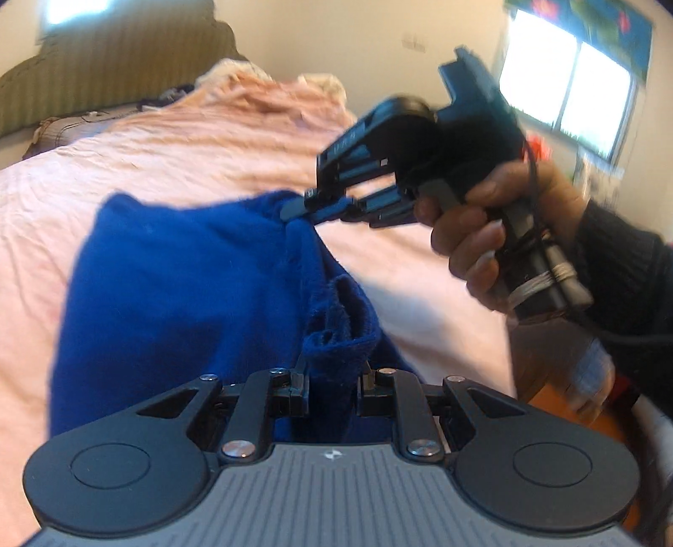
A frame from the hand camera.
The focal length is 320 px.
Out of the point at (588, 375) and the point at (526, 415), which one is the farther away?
The point at (588, 375)

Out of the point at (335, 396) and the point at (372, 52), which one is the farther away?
The point at (372, 52)

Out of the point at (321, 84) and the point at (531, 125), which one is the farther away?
The point at (531, 125)

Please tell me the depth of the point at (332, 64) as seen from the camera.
Around 79 inches

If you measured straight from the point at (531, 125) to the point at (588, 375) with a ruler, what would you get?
Around 81 inches

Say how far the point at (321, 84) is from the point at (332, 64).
Around 53 inches

